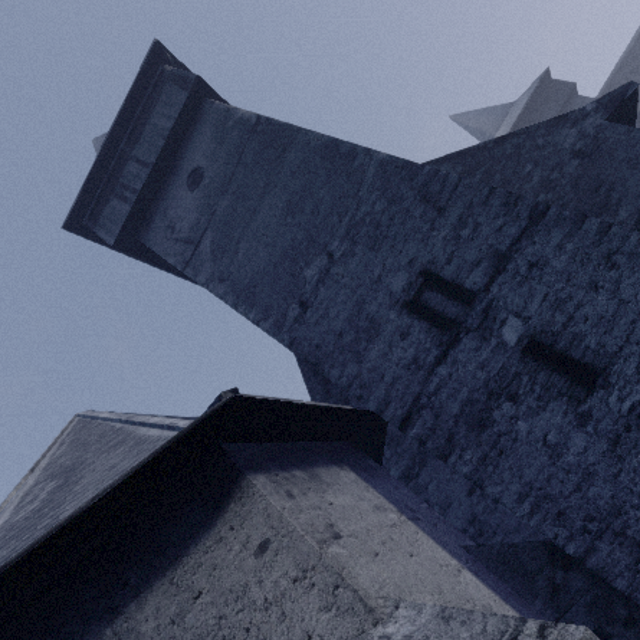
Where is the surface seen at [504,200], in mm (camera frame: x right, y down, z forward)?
(2353, -1509, 5981)

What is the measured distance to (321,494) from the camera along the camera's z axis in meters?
4.89

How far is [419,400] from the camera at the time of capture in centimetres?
596

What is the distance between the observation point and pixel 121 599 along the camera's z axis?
12.2 ft

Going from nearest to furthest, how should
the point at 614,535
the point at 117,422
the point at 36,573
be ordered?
1. the point at 36,573
2. the point at 614,535
3. the point at 117,422

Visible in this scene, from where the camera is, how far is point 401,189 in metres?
6.83

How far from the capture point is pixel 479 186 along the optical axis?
6.20 m

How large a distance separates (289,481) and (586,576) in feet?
11.5

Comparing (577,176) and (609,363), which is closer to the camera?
(609,363)

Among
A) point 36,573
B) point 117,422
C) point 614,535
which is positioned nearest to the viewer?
point 36,573

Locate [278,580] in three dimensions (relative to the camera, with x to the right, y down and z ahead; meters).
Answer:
(-0.35, 2.17, 3.70)

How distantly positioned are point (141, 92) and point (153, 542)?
381 inches

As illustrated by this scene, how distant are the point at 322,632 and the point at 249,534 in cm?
101

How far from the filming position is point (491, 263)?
5.88 metres

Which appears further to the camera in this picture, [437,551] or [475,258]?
[475,258]

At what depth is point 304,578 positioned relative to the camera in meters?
3.69

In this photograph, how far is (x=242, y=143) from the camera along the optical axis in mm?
8901

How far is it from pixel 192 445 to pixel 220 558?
3.44ft

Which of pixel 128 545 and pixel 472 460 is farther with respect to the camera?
pixel 472 460

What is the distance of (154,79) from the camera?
1038 cm

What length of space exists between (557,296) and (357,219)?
10.1 ft

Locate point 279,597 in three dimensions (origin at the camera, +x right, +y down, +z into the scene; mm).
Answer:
(-328, 2263, 3606)

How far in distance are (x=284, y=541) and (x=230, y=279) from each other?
5.26 m
